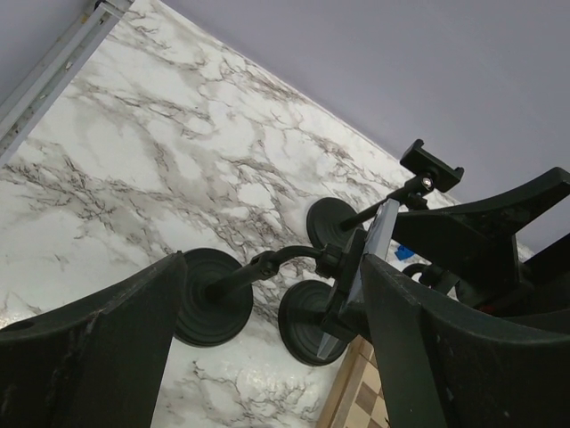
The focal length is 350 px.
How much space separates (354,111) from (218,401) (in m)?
0.547

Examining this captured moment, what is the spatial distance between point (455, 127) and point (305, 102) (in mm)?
294

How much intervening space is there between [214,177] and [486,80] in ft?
1.578

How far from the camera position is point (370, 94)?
25.23 inches

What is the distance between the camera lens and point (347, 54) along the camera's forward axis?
1.913 ft

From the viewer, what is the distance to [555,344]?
0.142 ft

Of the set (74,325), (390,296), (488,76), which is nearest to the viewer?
(74,325)

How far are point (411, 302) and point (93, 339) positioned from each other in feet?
0.255

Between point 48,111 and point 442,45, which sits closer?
point 48,111

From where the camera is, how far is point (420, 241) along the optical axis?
25.9 centimetres

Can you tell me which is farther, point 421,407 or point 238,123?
point 238,123

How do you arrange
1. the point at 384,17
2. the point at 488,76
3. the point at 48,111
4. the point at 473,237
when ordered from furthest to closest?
1. the point at 488,76
2. the point at 384,17
3. the point at 48,111
4. the point at 473,237

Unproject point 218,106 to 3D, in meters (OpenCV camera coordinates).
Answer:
(-0.104, -0.169, 0.526)

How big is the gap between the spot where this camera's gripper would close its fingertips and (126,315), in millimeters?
67

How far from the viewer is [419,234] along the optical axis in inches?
10.10

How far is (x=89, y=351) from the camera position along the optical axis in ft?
0.255

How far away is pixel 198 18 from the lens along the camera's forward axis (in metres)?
0.565

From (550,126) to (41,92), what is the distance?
80.3 centimetres

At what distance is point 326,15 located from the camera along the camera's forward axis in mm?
536

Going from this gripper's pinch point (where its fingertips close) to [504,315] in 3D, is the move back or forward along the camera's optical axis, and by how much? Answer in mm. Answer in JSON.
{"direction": "forward", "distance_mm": 71}

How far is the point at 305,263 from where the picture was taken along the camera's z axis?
0.505 metres

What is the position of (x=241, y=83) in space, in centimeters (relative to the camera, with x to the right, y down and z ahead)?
(-7.5, -22.2, 57.3)

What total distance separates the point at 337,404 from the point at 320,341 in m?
0.076

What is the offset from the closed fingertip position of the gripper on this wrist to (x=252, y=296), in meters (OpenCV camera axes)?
(-0.036, 0.076, 0.276)

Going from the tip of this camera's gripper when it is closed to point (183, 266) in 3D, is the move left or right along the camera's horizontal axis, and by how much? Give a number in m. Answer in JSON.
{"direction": "left", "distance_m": 0.039}

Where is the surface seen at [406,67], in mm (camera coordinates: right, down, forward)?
(201, -255, 585)
